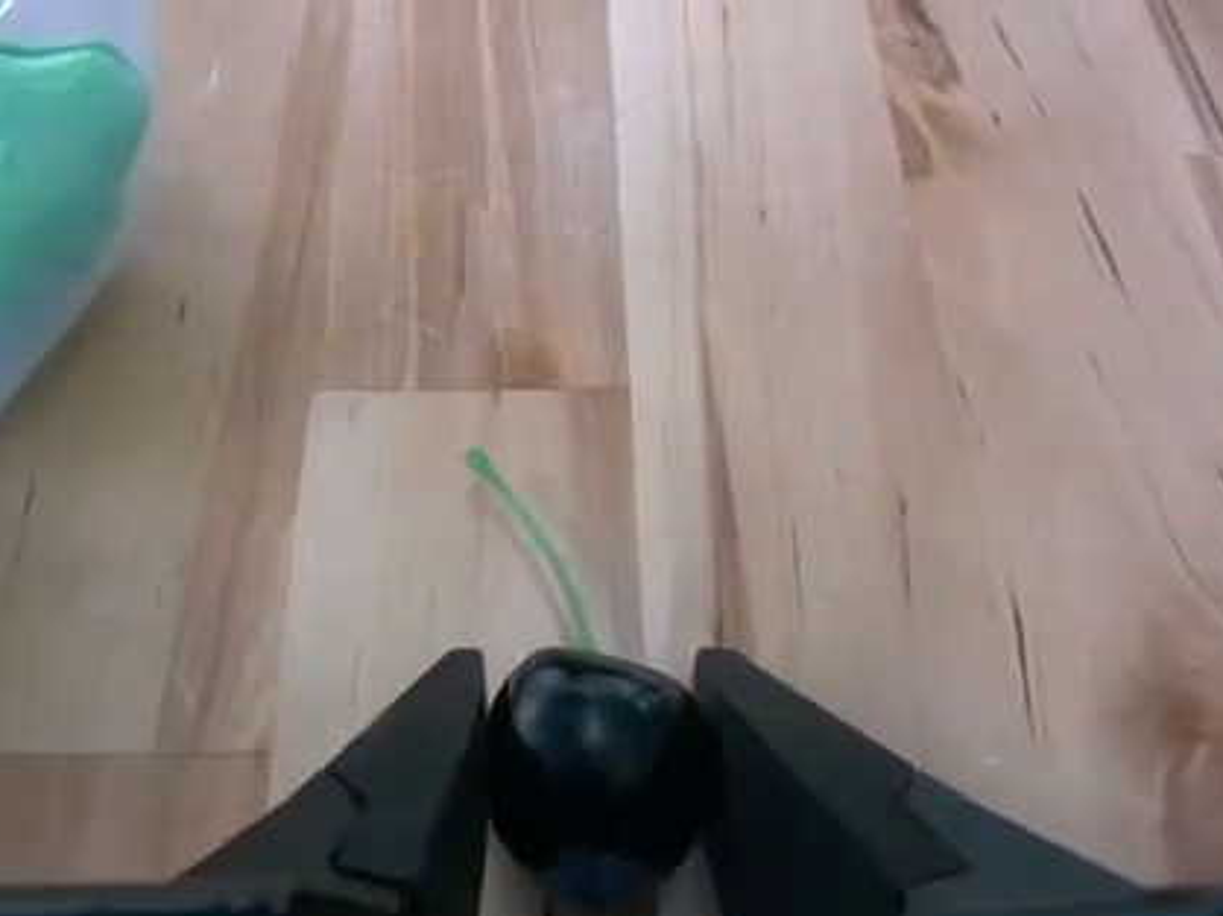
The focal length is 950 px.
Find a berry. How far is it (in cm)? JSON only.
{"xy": [598, 768], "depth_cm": 9.0}
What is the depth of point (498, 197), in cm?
14.4
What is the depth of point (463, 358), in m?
0.13
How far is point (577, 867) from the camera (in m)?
0.09
